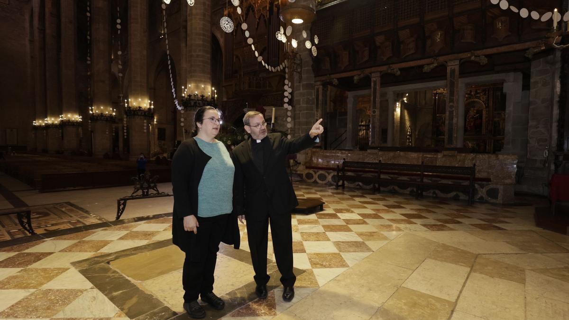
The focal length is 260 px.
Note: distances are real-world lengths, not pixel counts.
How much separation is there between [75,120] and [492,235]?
27.6 metres

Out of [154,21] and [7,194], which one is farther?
[154,21]

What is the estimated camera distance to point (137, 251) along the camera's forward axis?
3.19 meters

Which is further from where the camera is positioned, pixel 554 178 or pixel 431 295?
pixel 554 178

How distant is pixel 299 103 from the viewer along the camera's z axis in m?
11.4

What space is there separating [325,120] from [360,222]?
8.01m

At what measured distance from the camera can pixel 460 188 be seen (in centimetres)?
635

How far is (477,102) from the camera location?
535 inches

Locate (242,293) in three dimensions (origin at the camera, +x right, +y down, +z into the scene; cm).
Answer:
(-37, 118, 234)

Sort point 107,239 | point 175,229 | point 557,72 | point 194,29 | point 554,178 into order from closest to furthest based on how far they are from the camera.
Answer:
point 175,229 → point 107,239 → point 554,178 → point 557,72 → point 194,29

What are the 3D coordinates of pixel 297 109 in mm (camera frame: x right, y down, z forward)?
(568, -2190, 11547)

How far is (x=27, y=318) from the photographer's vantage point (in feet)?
6.36

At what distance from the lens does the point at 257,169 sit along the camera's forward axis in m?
2.18

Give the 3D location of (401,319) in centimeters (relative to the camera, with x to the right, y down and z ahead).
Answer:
(87, 119, 197)

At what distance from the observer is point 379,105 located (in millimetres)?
9758

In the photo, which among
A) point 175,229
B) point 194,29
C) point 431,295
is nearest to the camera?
point 175,229

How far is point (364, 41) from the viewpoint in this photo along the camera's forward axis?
9.62m

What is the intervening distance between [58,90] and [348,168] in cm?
2855

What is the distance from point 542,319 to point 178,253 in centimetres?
342

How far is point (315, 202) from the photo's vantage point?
5.54 meters

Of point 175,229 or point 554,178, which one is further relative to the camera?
point 554,178

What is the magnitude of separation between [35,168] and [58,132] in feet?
61.3

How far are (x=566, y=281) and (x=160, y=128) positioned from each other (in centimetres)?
2541
